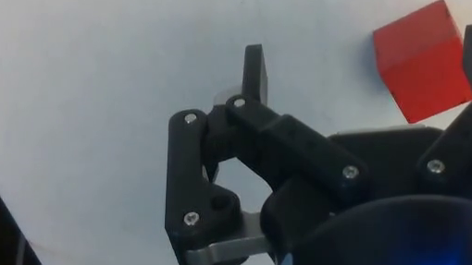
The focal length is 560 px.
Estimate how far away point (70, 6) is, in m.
0.384
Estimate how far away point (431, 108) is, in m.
0.350
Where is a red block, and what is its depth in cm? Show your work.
Position in the image: (416, 46)
Edges: (403, 18), (446, 109)
Span in pixels = sqrt((446 - 403)**2 + (109 - 18)**2) = 101 px
Actual span ~ 6.5 cm
Distance from the camera = focal length * actual span / span in pixels = 560 * 6.5 / 101 = 36.0 cm
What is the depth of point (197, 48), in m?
0.397
